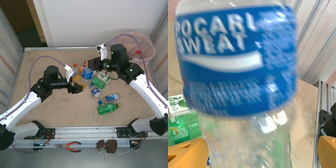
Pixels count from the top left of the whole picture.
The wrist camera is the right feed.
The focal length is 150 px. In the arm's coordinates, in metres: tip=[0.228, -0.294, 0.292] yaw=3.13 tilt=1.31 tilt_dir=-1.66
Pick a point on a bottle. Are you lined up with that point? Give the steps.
Bottle: pixel (235, 75)
Going straight down, the gripper lands at: (261, 143)
Gap right in the picture: about -0.025 m
Gap up in the picture: about 0.001 m
Picture right, in the arm's axes = (cos(yaw), sin(yaw)) = (cos(3.13), sin(3.13)) = (-1.000, 0.012)
Picture up, in the arm's axes = (-sin(yaw), cos(yaw)) = (-0.012, -1.000)
Move = gap right * picture right + gap up * picture up = -0.025 * (-1.000, 0.012) + 0.001 * (-0.012, -1.000) = (0.025, -0.001) m
Target = tip + move = (0.228, -0.294) + (0.025, -0.001) = (0.253, -0.295) m
Distance to move = sqrt(0.025^2 + (-0.001)^2) = 0.025 m
Lined up (within 0.02 m)? 0.025 >= 0.02, so no
